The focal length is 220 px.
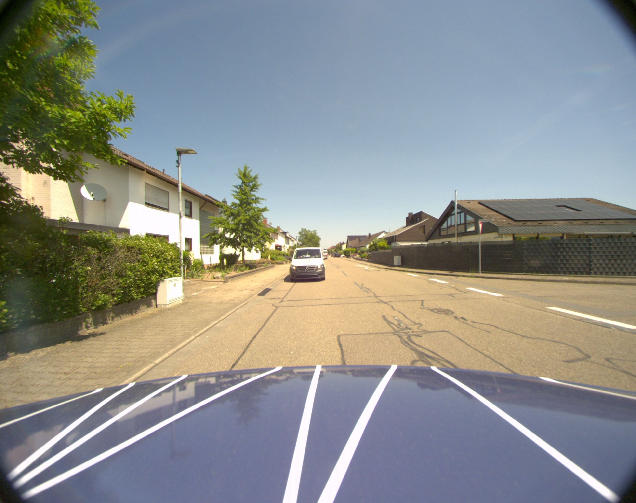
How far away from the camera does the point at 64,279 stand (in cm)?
424

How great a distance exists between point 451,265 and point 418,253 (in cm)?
274

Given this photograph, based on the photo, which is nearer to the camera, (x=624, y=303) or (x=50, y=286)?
(x=50, y=286)

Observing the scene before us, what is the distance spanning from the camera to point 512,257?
41.0ft

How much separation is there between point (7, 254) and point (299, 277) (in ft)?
29.3

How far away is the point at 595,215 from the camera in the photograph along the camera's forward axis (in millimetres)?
18918

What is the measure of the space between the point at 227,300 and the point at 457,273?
45.2 ft

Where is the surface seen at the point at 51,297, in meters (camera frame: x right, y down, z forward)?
(-4.32, 0.69, 3.61)

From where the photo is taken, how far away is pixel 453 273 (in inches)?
555

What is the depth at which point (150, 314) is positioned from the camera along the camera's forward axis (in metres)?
6.06

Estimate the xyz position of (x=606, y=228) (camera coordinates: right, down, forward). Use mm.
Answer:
(22338, -1998, 17376)

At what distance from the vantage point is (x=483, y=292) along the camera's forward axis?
832cm

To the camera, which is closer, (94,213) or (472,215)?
(94,213)

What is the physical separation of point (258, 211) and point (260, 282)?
26.3 feet

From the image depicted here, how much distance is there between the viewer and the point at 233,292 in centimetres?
936

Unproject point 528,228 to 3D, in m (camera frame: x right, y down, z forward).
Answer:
(16.32, -1.98, 17.44)

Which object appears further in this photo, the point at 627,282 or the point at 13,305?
the point at 627,282

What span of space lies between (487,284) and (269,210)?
1573 centimetres

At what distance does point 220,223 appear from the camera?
1776cm

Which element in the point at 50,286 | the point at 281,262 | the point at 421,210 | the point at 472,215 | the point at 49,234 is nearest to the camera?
the point at 50,286

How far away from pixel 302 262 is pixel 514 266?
38.5 ft

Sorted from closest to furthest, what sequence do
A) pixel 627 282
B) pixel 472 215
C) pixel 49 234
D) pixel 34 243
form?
pixel 34 243, pixel 49 234, pixel 627 282, pixel 472 215

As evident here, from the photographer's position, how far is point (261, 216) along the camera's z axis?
63.3 ft
